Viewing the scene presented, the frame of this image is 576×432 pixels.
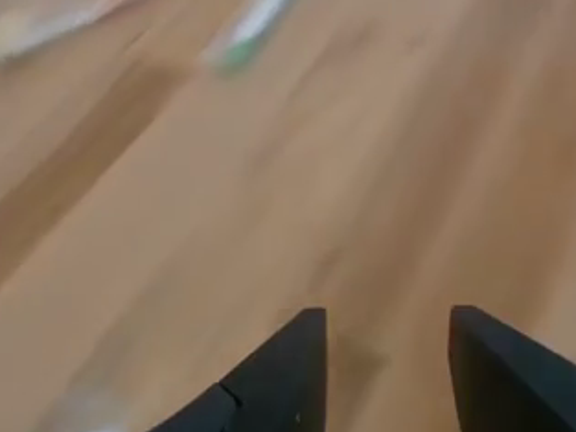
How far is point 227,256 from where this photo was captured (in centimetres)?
22.2

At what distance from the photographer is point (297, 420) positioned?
6.8cm

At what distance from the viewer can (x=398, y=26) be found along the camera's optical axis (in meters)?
0.30

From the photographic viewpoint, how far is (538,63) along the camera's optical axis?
27.9cm

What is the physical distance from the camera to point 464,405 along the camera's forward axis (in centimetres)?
9.4

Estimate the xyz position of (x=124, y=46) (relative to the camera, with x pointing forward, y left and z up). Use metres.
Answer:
(0.290, 0.077, 0.080)

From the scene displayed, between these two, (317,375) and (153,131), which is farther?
(153,131)

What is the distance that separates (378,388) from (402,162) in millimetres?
97

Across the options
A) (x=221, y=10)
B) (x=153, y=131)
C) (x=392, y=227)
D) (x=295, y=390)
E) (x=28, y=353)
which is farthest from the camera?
(x=221, y=10)

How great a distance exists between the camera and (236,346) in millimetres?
202

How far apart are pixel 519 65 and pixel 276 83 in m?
0.12

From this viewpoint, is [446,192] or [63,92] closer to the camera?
[446,192]

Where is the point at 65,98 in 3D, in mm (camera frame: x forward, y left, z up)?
(271, 97, 52)

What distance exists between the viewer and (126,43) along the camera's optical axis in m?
0.29

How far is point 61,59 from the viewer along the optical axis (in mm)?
286

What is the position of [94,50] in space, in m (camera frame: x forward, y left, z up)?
(0.290, 0.090, 0.078)

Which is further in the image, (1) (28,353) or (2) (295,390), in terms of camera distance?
(1) (28,353)

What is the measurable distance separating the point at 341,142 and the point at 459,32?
0.318 feet

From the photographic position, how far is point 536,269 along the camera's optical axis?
0.21 meters

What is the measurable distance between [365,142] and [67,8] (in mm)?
170

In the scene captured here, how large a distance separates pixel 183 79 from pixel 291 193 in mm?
82

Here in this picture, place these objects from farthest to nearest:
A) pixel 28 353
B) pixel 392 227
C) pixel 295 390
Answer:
pixel 392 227
pixel 28 353
pixel 295 390

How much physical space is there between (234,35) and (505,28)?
0.447 ft
